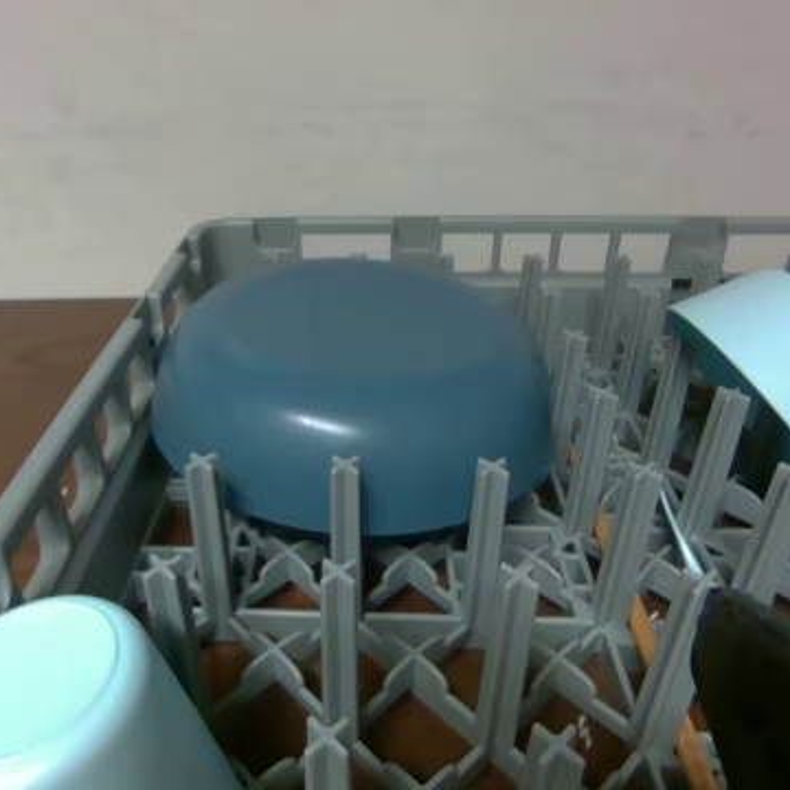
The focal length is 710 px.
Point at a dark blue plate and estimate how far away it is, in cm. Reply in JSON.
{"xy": [341, 358], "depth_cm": 30.5}
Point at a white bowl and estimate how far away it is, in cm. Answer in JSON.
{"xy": [784, 347], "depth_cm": 28.8}
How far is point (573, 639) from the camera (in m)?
0.28
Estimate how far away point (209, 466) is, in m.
0.26
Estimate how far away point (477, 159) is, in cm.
54.7
